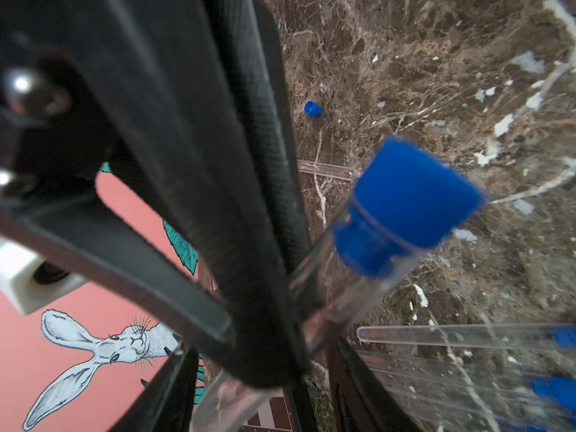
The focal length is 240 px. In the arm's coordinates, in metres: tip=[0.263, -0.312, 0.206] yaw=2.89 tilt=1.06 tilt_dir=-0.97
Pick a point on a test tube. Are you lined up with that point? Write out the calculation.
Test tube: pixel (465, 338)
Going straight down, the gripper lands at: (437, 290)
Offset right in the image ≈ 0.016 m
Offset up in the image ≈ -0.032 m
Image right, in the arm's axes = (cos(yaw), sin(yaw)) = (cos(2.89), sin(2.89)) = (-0.969, 0.249)
Image up, in the arm's axes = (-sin(yaw), cos(yaw)) = (-0.249, -0.969)
Move = offset right × image right + offset up × image up = 0.016 × (-0.969, 0.249) + (-0.032) × (-0.249, -0.969) = (-0.008, 0.035) m
New position = tip + move = (0.263, -0.312) + (-0.008, 0.035) = (0.255, -0.277) m
Distance to move = √((-0.008)² + 0.035²) = 0.036 m
Lined up (within 0.02 m)? 0.036 ≥ 0.02, so no
